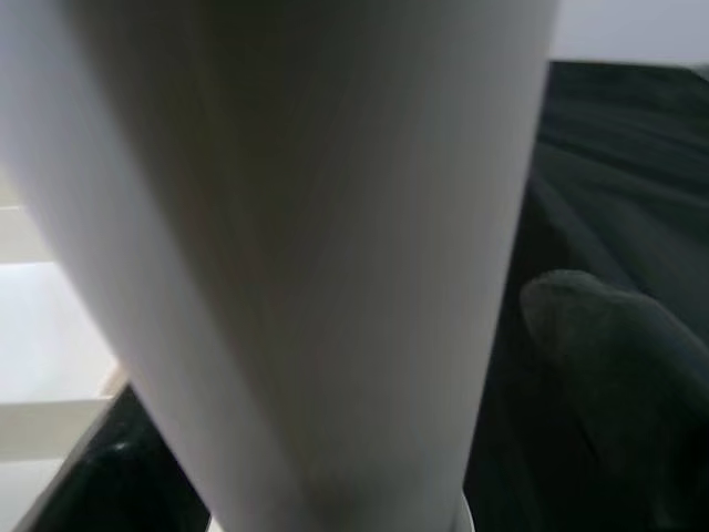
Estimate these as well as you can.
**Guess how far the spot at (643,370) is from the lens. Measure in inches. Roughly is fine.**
The depth is 3 inches.

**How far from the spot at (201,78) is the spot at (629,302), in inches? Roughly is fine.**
Best guess: 3 inches.

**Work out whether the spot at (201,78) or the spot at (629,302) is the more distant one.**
The spot at (629,302) is deeper.

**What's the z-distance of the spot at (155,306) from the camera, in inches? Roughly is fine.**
Roughly 2 inches from the viewpoint.

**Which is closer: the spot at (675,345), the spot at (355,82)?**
The spot at (355,82) is nearer the lens.

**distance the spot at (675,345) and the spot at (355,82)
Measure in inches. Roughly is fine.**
Straight line: 2 inches.

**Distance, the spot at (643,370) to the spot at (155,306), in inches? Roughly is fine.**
Looks like 3 inches.

